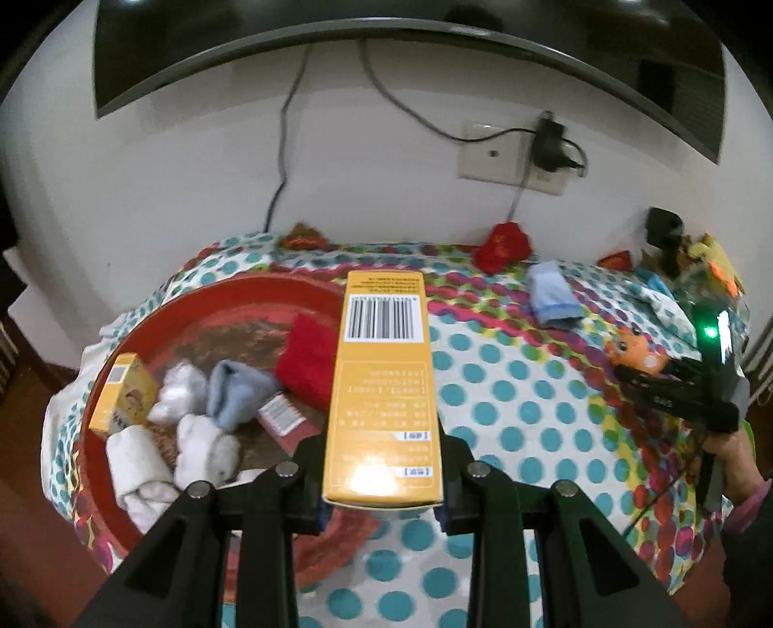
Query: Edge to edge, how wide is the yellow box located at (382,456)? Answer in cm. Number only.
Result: 2.9
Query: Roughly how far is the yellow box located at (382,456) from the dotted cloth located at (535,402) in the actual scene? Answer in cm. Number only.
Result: 23.4
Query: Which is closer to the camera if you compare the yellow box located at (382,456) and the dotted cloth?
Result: yellow box
